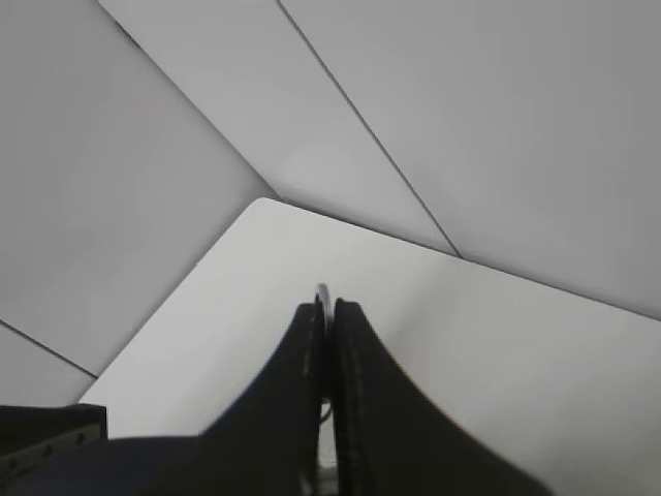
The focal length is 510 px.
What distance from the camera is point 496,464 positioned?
61 millimetres

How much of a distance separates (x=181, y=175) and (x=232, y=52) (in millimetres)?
337

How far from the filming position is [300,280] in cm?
56.4

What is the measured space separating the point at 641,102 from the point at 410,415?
0.580 ft

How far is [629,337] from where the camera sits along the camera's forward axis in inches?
11.82

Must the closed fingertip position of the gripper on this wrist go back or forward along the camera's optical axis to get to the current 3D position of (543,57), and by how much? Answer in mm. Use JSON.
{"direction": "forward", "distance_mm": 87}

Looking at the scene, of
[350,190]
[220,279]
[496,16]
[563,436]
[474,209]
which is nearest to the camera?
[496,16]

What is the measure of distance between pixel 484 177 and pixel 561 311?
4.28 inches

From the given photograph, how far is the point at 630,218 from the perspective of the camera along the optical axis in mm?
253

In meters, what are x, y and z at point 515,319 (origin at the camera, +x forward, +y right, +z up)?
(0.359, 0.129, -0.064)

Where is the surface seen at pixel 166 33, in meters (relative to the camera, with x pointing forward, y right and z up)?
(0.528, -0.171, 0.202)

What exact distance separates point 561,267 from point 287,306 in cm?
29.4

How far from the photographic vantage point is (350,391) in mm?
81

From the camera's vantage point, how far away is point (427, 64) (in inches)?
10.36

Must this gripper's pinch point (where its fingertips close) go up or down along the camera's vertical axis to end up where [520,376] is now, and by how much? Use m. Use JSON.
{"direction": "down", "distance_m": 0.069}

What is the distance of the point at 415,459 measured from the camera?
0.062 m

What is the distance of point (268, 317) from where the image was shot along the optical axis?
556 mm

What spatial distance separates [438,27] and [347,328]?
0.592 ft

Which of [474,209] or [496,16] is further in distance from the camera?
[474,209]

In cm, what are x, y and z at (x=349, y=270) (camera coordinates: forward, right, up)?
(51.8, 1.7, -4.2)

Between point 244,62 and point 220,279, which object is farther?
point 220,279

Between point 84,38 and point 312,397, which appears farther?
point 84,38

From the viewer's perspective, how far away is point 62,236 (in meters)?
0.674

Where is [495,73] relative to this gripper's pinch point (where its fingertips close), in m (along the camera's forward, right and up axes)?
(0.113, 0.076, 0.097)

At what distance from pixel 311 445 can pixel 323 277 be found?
18.68 inches

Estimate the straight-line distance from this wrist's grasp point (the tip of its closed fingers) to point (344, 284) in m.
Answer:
0.388

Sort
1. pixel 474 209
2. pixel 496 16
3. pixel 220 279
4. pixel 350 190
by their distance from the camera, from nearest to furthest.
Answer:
1. pixel 496 16
2. pixel 474 209
3. pixel 350 190
4. pixel 220 279
